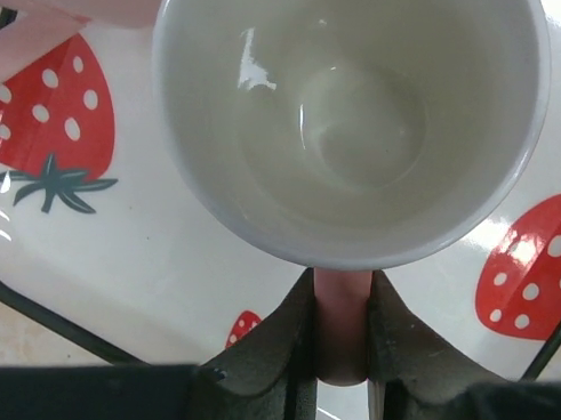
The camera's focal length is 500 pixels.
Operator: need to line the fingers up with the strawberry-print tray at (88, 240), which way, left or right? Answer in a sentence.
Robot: The answer is left.
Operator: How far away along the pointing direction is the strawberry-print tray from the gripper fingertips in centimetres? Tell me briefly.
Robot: Approximately 6.0 cm.
